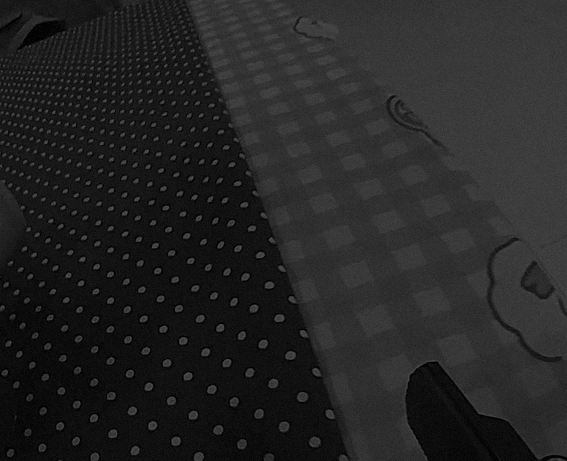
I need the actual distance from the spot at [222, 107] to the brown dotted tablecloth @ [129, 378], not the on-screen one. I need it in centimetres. Close to 18.8 cm.
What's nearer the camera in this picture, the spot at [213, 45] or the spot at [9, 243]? The spot at [9, 243] is nearer the lens.
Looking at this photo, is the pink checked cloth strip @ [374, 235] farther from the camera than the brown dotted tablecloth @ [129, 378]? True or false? True.
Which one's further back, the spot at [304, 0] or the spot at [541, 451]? The spot at [304, 0] is the farther one.
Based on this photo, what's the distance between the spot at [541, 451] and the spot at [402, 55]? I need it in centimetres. It comes to 187.6 cm.
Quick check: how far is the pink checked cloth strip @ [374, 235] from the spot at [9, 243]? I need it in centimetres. I get 15.9 cm.
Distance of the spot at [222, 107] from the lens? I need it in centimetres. Roughly 30.6 cm from the viewpoint.
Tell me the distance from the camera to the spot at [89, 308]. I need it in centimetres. The camera is 21.0 cm from the spot at [89, 308].
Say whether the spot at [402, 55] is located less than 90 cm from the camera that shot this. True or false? False.
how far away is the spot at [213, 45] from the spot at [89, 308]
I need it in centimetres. roughly 26.9 cm
